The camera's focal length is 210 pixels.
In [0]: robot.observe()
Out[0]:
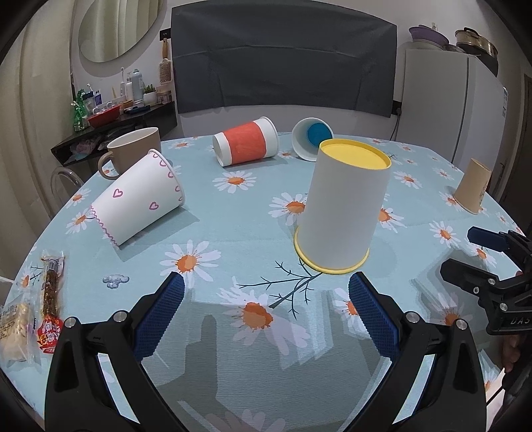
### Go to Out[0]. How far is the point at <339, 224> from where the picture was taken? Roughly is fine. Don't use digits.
Thirteen centimetres

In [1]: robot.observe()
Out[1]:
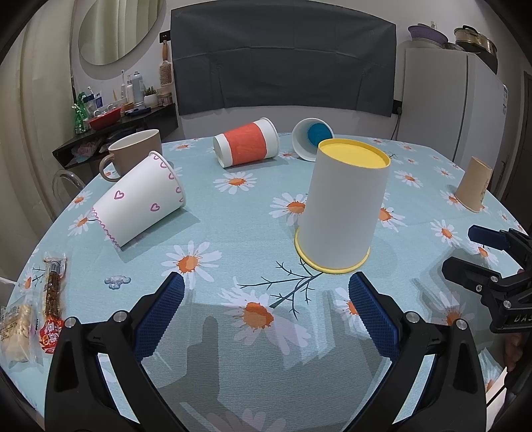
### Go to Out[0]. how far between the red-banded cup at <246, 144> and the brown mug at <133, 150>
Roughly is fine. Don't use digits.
Eighteen centimetres

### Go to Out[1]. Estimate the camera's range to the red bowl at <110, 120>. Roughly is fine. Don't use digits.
Sixty-two centimetres

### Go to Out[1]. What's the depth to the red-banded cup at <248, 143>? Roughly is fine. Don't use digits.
Twenty-nine centimetres

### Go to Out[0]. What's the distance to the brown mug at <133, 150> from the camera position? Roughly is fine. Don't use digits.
Twenty-six centimetres

